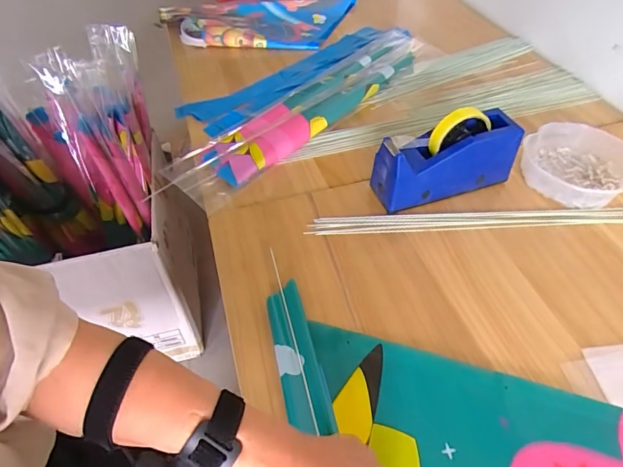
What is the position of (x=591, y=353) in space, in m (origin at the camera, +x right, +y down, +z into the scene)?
(0.309, 0.133, 0.469)

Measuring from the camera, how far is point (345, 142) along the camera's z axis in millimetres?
747

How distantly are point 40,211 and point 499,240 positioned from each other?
3.019 ft

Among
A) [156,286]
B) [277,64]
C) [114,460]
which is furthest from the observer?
[277,64]

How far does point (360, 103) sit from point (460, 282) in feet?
1.396

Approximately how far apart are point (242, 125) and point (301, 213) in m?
0.225

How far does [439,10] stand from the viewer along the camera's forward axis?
1216 mm

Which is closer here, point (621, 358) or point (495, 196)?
point (621, 358)

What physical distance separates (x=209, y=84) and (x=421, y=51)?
586mm

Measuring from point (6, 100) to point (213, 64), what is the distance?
47.2cm

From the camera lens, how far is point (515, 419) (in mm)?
424

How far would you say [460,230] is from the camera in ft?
1.979

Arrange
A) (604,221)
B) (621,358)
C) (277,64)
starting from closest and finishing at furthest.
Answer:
1. (621,358)
2. (604,221)
3. (277,64)

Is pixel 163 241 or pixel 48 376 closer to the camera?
pixel 48 376

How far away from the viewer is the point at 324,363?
1.539 ft

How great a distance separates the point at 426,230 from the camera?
60.2 cm

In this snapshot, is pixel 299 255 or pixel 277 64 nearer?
pixel 299 255

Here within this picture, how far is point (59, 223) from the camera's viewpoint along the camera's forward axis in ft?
3.113

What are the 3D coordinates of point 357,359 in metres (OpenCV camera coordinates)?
(0.050, 0.139, 0.469)

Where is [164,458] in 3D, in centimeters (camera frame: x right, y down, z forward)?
(-10.9, 16.8, 31.7)

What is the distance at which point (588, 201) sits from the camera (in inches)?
24.24

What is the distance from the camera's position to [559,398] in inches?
17.13

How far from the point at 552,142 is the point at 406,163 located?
1.022 ft
